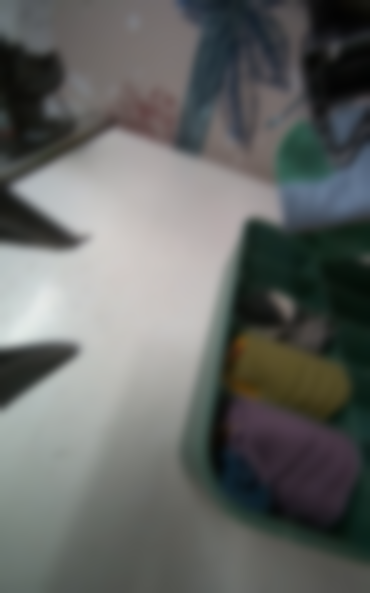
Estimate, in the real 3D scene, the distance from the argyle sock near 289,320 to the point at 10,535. Estimated: 24.1 centimetres.
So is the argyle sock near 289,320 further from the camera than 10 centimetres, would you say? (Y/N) Y
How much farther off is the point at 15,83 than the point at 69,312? The gap is 10.7 centimetres.
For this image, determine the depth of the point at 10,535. The depth is 12.8 centimetres.
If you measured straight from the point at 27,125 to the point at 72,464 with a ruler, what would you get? Around 54.3 centimetres, point to point.
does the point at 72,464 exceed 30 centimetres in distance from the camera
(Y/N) N
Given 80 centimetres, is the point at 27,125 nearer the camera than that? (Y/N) Y
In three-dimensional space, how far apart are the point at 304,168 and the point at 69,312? Around 24.0 centimetres, point to point.
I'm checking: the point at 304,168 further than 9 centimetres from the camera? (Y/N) Y
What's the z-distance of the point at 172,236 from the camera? Roughly 35.4 centimetres.
